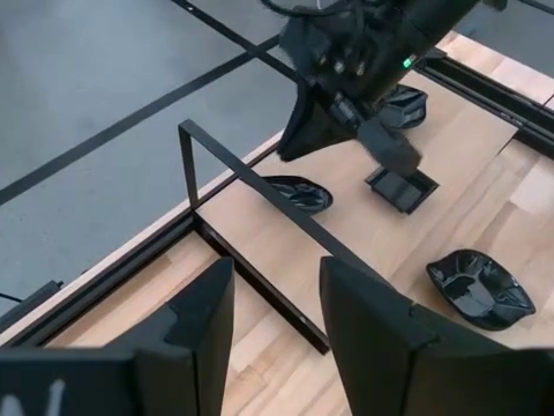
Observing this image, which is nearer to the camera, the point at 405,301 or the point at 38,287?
the point at 405,301

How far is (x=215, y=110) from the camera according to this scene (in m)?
1.733

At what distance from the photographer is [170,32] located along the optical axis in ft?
6.700

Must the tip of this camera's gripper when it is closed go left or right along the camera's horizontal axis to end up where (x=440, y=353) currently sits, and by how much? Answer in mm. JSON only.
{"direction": "right", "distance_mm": 24}

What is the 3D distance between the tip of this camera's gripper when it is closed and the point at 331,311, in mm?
20

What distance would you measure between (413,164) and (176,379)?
284 mm

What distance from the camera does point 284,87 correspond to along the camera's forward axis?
6.133ft

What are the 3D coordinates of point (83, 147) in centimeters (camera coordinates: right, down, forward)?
(-82.9, -26.1, 153.4)

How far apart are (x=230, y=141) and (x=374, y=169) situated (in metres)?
1.242

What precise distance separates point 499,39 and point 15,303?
269.9 centimetres

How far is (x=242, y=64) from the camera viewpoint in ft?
6.384

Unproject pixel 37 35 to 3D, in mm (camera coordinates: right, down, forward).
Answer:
(-1303, -942, 1922)

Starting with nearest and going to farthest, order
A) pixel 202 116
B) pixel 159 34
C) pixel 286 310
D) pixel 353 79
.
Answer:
pixel 353 79
pixel 286 310
pixel 202 116
pixel 159 34

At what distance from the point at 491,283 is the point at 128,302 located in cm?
38.5

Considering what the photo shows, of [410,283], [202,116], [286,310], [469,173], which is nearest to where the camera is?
[286,310]

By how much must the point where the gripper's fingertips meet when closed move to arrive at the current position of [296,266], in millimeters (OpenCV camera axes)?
(18, 39, 272)

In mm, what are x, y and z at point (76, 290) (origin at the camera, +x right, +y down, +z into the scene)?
(-208, 86, 369)

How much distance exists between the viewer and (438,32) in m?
0.289

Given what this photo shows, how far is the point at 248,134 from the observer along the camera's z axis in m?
1.668

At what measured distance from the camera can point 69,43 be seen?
75.23 inches

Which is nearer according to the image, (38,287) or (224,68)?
(38,287)

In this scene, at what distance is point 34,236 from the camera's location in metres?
1.285

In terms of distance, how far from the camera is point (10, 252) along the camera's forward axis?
1243 millimetres

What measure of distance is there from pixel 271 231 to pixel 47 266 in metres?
1.162

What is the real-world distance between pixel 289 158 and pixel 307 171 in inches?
3.24

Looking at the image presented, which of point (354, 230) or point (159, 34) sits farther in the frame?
point (159, 34)

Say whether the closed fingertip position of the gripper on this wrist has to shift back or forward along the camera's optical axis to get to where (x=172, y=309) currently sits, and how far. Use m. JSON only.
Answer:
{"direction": "back", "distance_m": 0.039}
